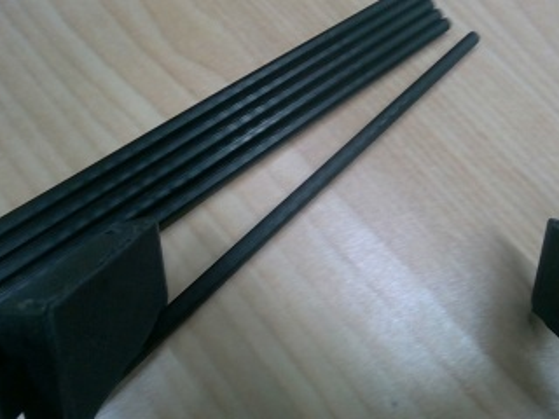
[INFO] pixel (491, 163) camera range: 105 mm
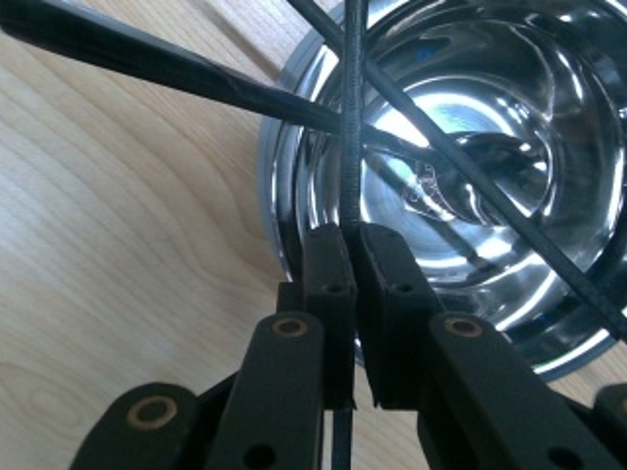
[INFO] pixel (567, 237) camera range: 163 mm
